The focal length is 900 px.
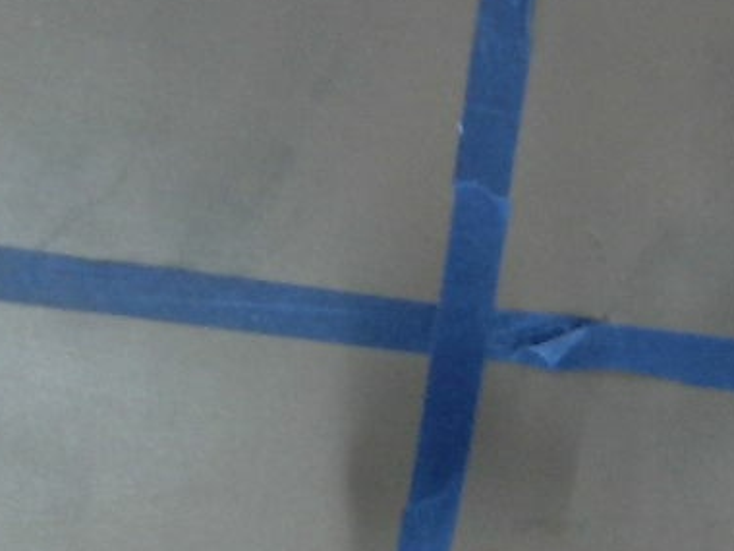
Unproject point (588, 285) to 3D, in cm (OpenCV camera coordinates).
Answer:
(3.9, 0.2, 15.8)

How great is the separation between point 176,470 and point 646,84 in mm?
109

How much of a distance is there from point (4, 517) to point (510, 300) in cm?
10.5

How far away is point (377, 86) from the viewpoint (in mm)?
152

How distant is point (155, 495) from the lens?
0.565 feet

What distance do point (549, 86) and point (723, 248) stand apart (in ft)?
0.138

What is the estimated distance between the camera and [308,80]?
15.2cm

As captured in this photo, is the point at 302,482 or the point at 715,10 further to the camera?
the point at 302,482

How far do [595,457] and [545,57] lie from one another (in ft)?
0.241

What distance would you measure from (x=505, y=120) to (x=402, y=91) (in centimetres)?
1.8

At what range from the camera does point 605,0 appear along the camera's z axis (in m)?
0.147

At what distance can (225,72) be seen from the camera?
0.502 feet

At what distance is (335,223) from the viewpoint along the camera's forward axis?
15.8 cm

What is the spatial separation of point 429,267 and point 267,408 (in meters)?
0.040

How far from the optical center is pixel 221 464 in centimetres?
17.0

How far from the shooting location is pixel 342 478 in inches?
6.66

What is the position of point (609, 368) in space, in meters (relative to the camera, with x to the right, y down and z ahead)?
(0.044, 0.017, 0.161)

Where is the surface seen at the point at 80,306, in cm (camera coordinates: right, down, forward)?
(-5.1, 0.6, 16.4)

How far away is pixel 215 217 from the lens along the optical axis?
159 mm
